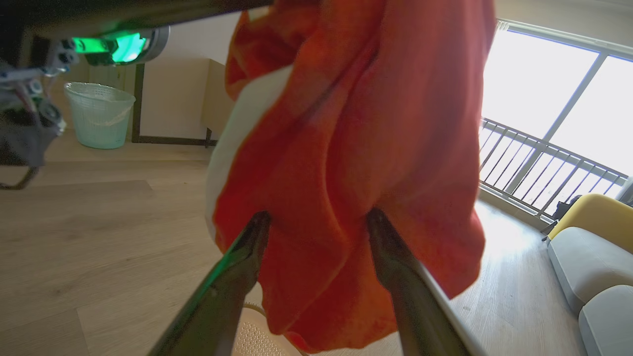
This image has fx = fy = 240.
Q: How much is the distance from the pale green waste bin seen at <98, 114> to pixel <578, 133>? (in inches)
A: I get 163.8in.
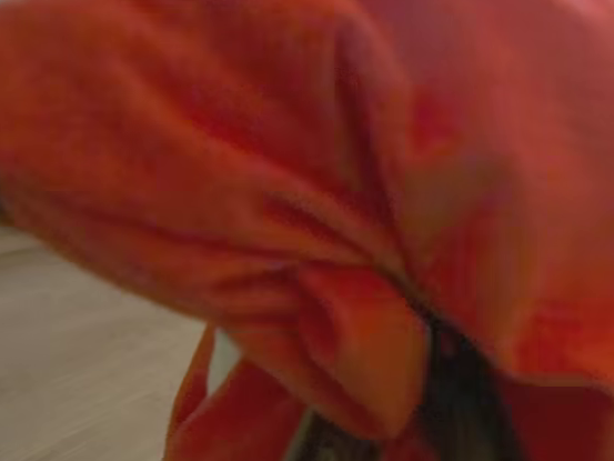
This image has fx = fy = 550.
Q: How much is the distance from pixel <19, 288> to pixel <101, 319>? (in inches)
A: I get 8.2in.
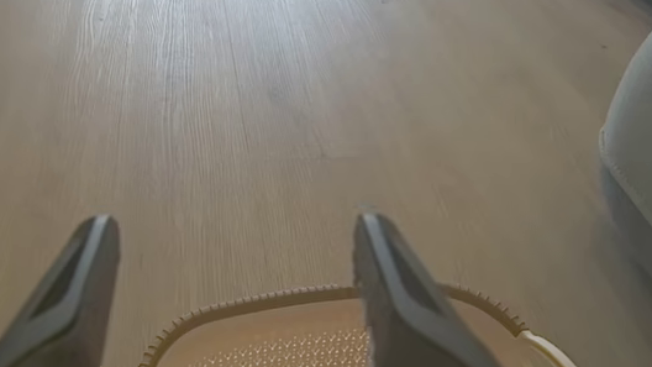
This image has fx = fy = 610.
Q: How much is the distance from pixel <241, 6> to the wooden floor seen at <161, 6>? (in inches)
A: I get 6.2in.
